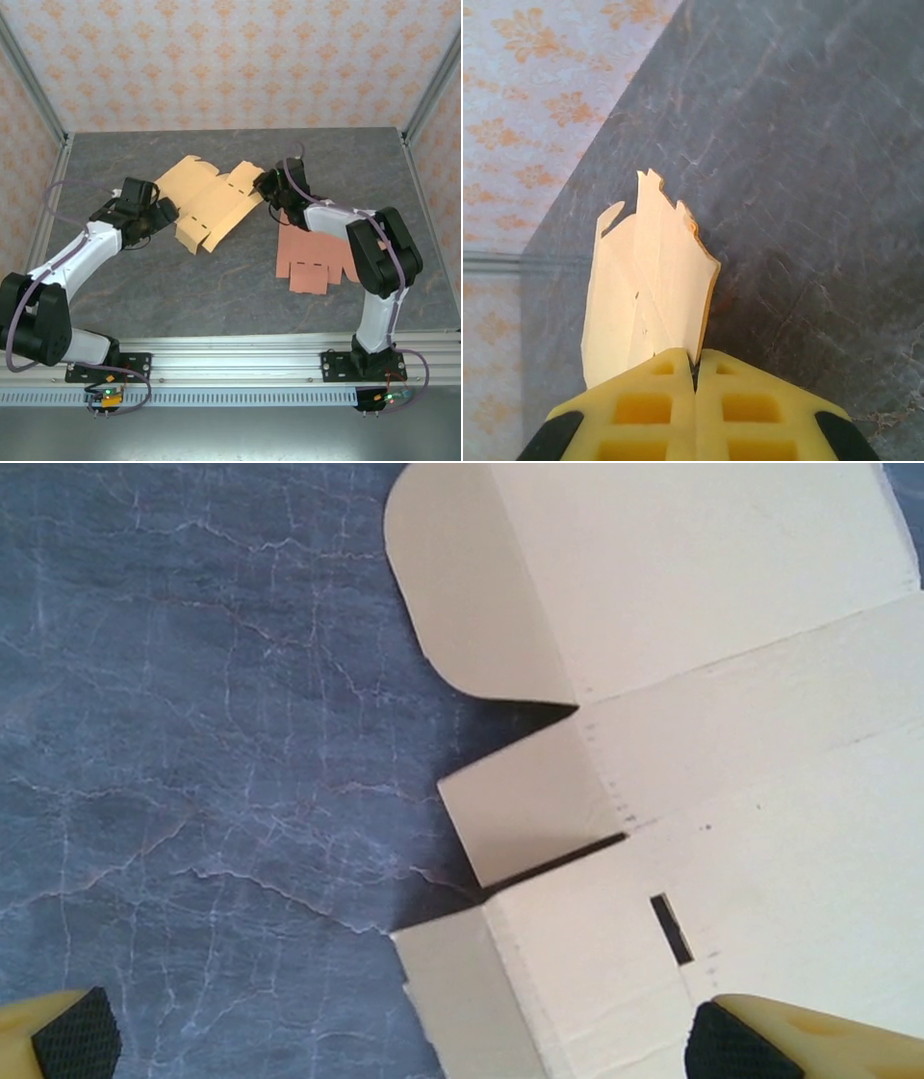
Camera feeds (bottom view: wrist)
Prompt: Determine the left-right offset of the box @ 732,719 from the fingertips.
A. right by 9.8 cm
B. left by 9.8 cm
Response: A. right by 9.8 cm

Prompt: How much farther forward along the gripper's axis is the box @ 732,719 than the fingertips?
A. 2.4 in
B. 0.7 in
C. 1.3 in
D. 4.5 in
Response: D. 4.5 in

